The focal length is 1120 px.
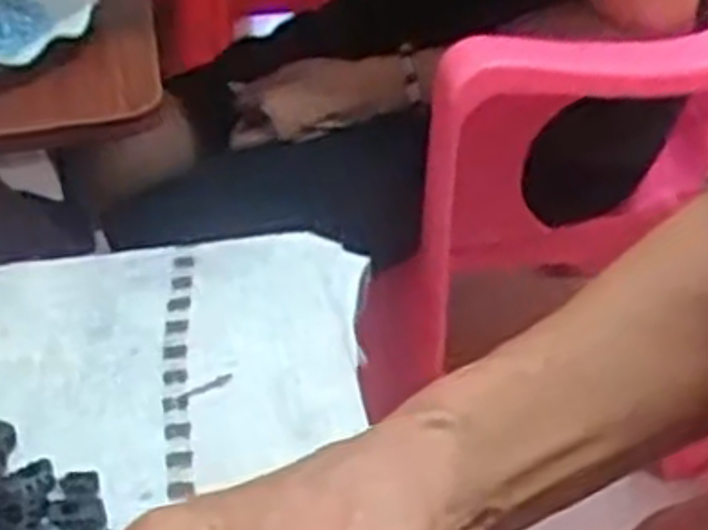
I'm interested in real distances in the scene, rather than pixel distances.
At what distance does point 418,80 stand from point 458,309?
7.46 inches

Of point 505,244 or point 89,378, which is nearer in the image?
point 89,378

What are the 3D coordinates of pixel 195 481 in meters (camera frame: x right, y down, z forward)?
(-0.066, 0.090, 0.464)

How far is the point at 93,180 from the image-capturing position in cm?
97.2

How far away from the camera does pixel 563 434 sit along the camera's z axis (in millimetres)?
339

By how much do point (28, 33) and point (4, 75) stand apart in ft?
0.14

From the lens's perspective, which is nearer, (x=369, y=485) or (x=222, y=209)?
(x=369, y=485)

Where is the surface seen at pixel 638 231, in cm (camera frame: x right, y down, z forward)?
(24.3, -2.9, 96.9)

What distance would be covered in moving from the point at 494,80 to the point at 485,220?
0.465 feet

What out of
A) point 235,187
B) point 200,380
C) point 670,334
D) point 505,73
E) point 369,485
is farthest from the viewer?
point 235,187

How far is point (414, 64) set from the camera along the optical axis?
84.8cm

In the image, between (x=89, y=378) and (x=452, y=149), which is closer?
(x=89, y=378)

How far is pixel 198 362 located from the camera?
517 millimetres

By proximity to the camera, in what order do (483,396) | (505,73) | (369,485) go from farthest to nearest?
(505,73)
(483,396)
(369,485)

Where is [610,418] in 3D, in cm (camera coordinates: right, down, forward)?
(8.0, 4.8, 35.1)

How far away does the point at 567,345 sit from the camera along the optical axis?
35.6 centimetres

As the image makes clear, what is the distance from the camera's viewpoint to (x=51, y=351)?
52.5 cm

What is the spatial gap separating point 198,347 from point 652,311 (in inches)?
9.00

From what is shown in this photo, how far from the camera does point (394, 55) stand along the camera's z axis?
2.796 ft

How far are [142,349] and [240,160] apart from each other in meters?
0.37

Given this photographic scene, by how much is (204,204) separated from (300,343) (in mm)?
391

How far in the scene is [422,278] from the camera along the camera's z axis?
2.896 feet

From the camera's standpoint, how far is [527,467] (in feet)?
1.07
